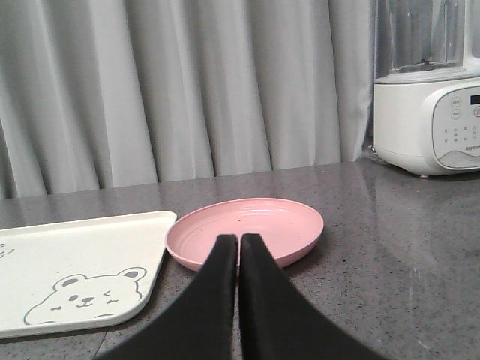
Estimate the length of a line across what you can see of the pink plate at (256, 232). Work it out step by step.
Actual size ≈ 19.4 cm
Opposite edges: (167, 236), (322, 230)
Apparent size = √((322 − 167)² + (236 − 230)²) = 155 px
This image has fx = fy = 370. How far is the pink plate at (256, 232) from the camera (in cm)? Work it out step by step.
Distance = focal length × actual size / apparent size = 370 × 19.4 / 155 = 46.3 cm
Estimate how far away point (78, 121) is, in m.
0.80
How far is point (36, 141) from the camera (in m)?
0.83
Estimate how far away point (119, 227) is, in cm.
57.7
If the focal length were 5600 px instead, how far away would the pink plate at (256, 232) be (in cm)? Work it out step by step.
Distance = focal length × actual size / apparent size = 5600 × 19.4 / 155 = 700.9 cm
